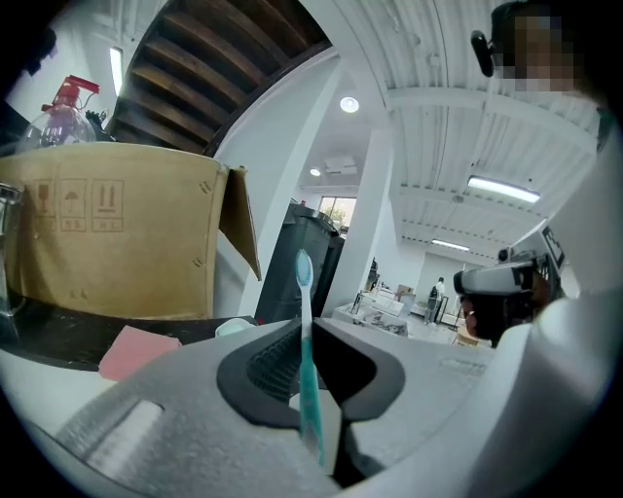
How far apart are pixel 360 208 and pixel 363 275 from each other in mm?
599

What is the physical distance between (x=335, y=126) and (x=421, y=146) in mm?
2938

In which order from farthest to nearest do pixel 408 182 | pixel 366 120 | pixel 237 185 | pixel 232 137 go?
1. pixel 366 120
2. pixel 408 182
3. pixel 232 137
4. pixel 237 185

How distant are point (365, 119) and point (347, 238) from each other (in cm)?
367.3

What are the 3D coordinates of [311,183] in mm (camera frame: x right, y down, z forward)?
(58, -2942, 6513)

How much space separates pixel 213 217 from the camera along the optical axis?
0.682 feet

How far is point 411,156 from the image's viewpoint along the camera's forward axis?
70.29 inches

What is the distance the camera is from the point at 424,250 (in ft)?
15.035

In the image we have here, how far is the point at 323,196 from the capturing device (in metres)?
6.583

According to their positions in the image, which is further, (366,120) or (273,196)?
(366,120)

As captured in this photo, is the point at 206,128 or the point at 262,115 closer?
the point at 262,115

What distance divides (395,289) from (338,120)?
19.289 feet

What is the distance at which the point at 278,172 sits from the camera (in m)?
0.609

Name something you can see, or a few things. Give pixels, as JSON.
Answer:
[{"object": "toothbrush", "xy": [306, 359]}]

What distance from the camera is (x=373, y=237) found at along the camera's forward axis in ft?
3.817

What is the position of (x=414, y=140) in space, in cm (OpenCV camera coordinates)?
(142.9, -145.5, 150.0)

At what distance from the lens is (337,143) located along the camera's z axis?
414.9 cm

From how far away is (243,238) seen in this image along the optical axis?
1.024ft
